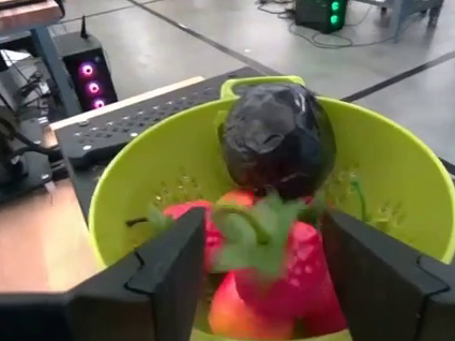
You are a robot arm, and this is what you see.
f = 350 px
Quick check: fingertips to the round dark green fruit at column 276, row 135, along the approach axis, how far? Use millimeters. ~61mm.
